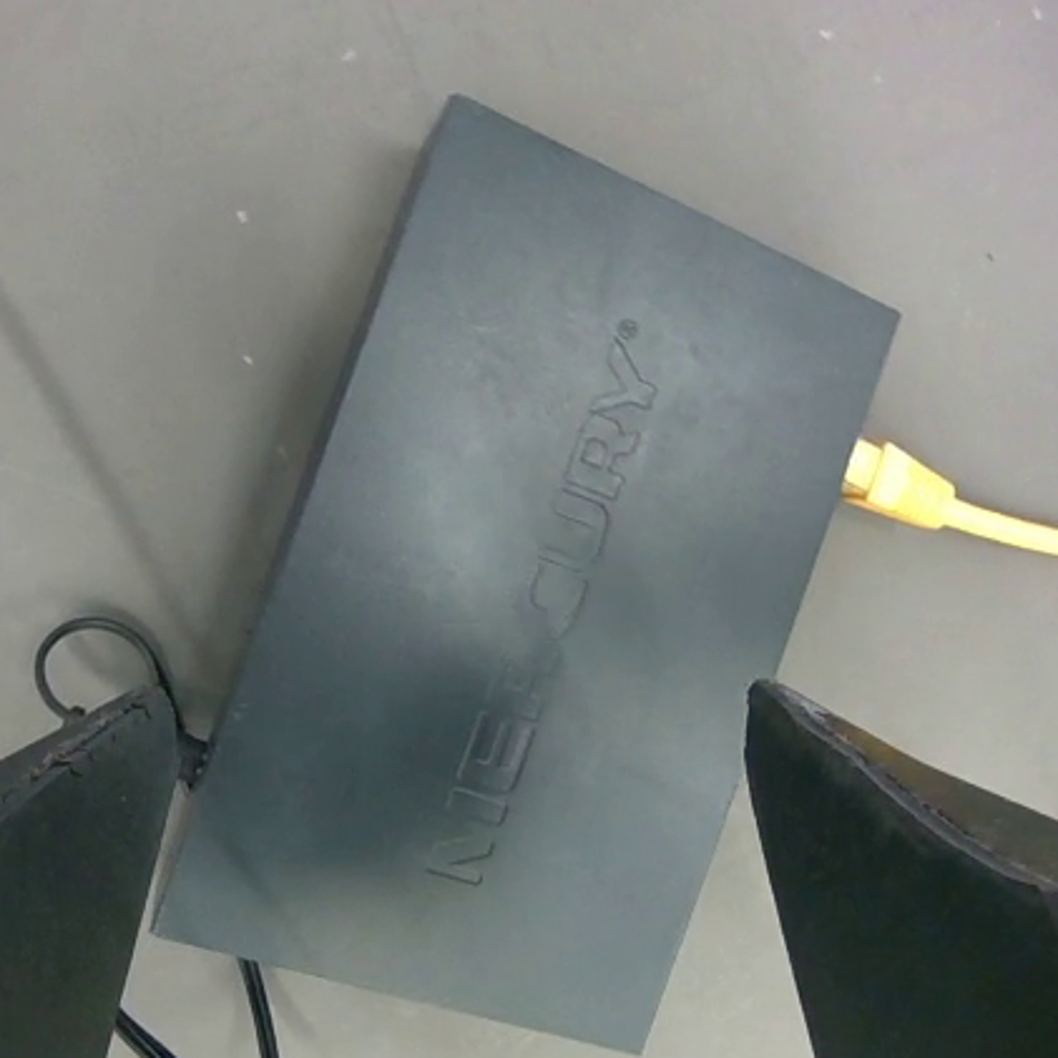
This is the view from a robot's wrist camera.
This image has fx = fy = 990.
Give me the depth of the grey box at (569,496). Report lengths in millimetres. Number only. 182
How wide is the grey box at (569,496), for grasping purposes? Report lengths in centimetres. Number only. 10
